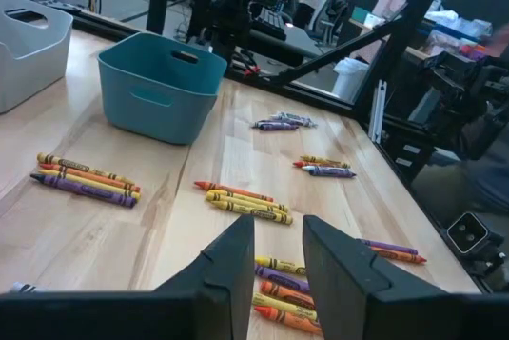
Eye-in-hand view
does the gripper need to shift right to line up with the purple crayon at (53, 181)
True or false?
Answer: False.
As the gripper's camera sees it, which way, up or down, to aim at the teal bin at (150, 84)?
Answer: Up.
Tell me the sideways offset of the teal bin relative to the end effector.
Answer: 12.2 centimeters to the left.
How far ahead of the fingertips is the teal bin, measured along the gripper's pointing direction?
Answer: Approx. 25.4 centimeters.
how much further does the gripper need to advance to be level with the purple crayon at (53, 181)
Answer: Approx. 15.7 centimeters.
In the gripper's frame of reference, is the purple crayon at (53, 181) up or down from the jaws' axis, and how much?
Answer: 4.4 centimeters down.
